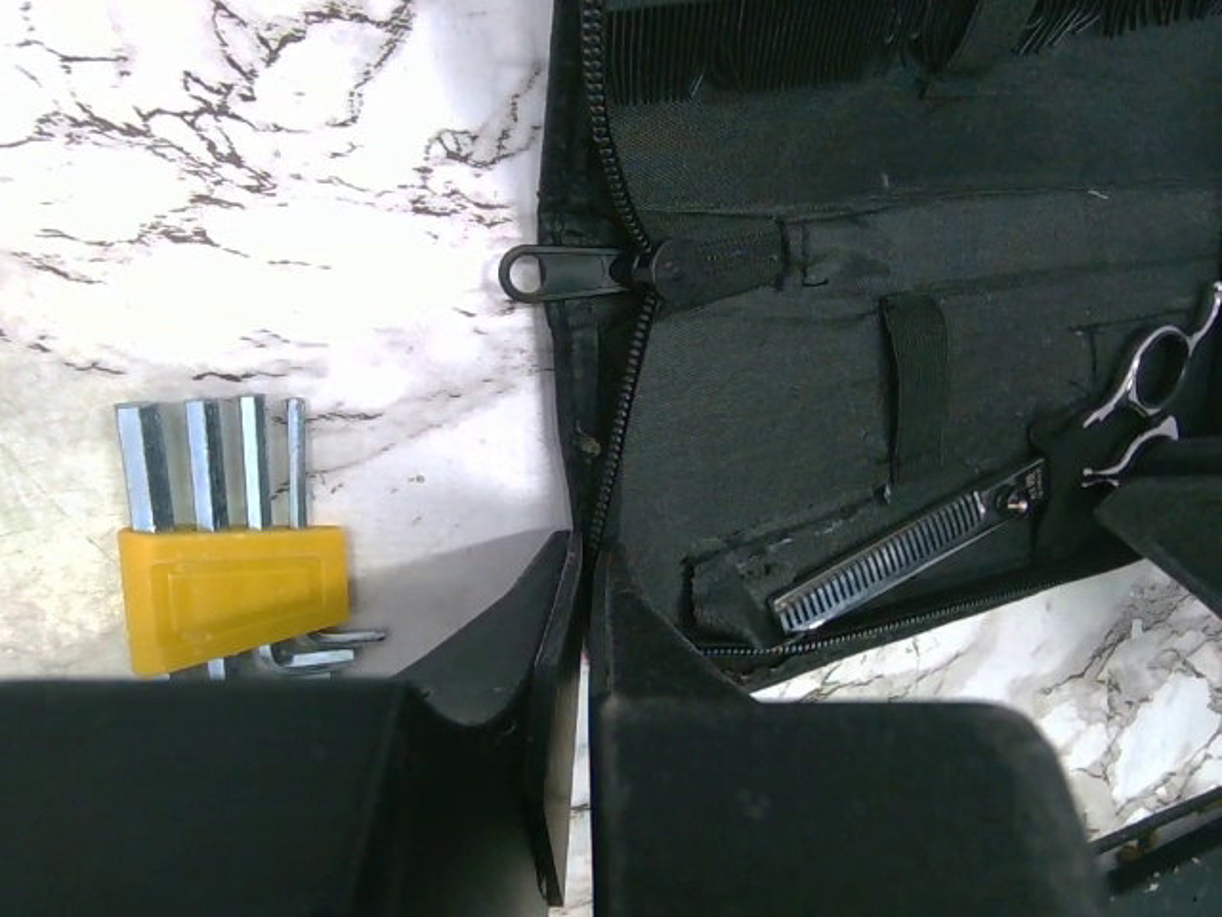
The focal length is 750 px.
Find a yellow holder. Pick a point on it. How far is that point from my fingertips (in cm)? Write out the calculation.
Where the fingertips would meet: pixel (583, 562), depth ≈ 14.9 cm
Yellow holder: pixel (235, 591), depth ≈ 12.1 cm
Ahead = object depth − fingertip depth = 12.1 − 14.9 = -2.8 cm
Right of the fingertips ≈ -5.5 cm
Down from the fingertips ≈ 0.1 cm
Total distance = √(ahead² + right² + down²) = √((-2.8)² + (-5.5)² + 0.1²) = 6.2 cm
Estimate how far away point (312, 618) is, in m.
0.128
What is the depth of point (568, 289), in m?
0.138
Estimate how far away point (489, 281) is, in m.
0.138
